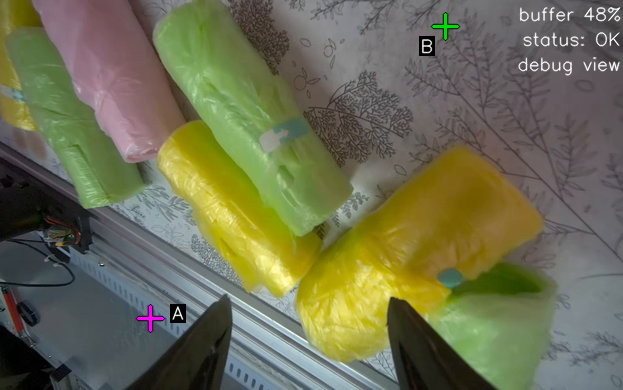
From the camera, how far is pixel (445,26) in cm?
12

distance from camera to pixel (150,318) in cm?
31

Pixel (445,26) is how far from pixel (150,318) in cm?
44

